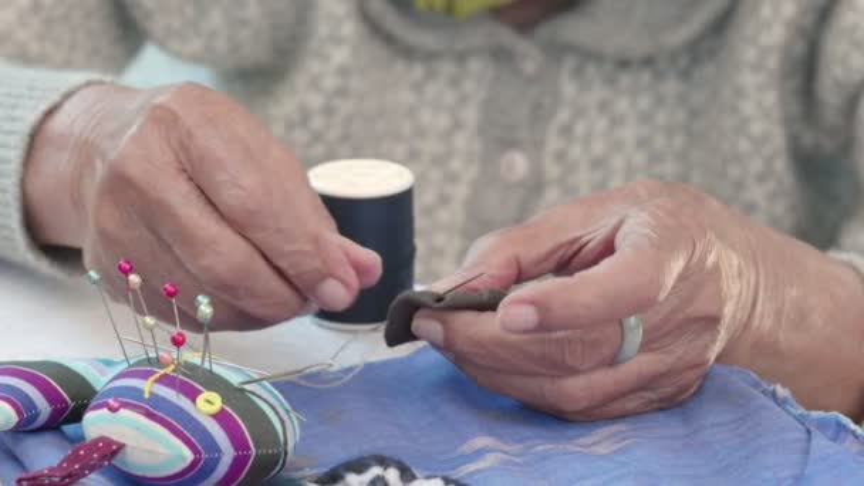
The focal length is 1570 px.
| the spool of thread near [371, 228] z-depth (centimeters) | 59.2 |
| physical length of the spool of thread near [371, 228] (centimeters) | 6.3 |
